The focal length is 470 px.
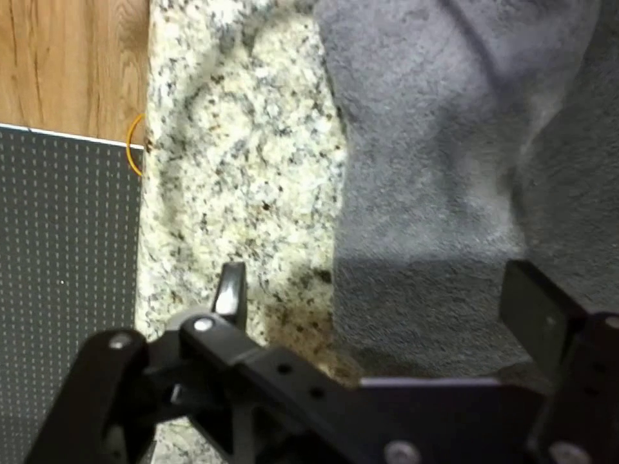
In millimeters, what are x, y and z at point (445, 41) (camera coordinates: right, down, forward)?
(64, -90, 225)

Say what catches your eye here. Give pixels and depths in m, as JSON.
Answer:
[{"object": "grey towel", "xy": [421, 161], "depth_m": 0.254}, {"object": "speckled stone countertop", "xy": [246, 141], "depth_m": 0.298}, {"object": "floor", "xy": [2, 258], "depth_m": 1.300}]

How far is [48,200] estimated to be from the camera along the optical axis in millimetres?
1250

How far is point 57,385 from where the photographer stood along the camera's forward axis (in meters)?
1.488

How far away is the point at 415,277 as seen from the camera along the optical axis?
0.295m

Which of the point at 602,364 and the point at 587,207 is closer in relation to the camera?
the point at 602,364

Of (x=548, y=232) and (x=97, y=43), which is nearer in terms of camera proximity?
(x=548, y=232)

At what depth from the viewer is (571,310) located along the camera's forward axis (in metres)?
0.130

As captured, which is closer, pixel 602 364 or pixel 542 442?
pixel 542 442

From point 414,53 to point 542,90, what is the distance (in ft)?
0.211

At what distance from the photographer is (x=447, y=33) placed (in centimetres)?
22.5

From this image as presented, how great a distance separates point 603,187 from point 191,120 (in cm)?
24.7

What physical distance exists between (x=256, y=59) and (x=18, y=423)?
1740 millimetres

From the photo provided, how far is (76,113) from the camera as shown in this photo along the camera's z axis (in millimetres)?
1200

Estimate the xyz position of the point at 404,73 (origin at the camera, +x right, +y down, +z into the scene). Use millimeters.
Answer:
(46, -77, 230)

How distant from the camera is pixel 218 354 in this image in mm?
102

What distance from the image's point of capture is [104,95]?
3.895 feet

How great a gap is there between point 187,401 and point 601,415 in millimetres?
85
